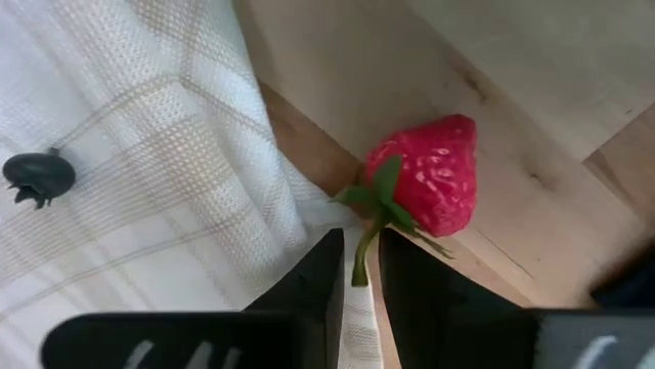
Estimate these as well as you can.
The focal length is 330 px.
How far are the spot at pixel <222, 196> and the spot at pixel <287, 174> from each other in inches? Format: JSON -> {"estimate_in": 0.8}
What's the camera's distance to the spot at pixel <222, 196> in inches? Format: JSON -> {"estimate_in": 3.6}
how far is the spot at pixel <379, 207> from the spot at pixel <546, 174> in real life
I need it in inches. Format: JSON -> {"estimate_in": 2.2}
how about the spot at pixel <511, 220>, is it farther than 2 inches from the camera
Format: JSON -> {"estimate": true}
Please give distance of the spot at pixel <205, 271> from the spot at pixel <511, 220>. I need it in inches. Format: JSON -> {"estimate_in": 4.0}
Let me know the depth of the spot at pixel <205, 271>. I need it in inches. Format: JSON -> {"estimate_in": 4.0}
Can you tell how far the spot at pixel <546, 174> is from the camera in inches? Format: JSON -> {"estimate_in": 4.1}
